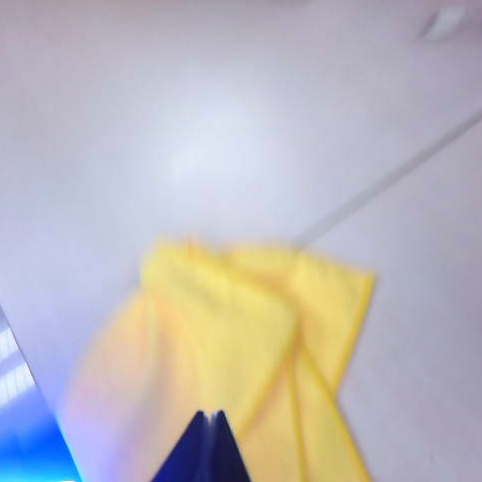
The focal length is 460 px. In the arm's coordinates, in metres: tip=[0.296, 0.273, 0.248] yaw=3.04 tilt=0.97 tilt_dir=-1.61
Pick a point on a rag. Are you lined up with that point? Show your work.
Rag: at (247, 351)
Where the gripper would land, going straight down: (269, 435)
Error right in the picture ~ -0.013 m
Error up in the picture ~ 0.049 m
Picture right, in the arm's axes = (cos(yaw), sin(yaw)) = (cos(3.04), sin(3.04)) = (-0.995, 0.101)
Picture up, in the arm's axes = (-sin(yaw), cos(yaw)) = (-0.101, -0.995)
Move = error right * picture right + error up * picture up = -0.013 * (-0.995, 0.101) + 0.049 * (-0.101, -0.995) = (0.008, -0.050) m
Goal = tip + move = (0.296, 0.273) + (0.008, -0.050) = (0.304, 0.223) m
Distance to move = sqrt(0.008**2 + (-0.050)**2) = 0.051 m
Lined up (within 0.02 m)? 0.051 >= 0.02, so no
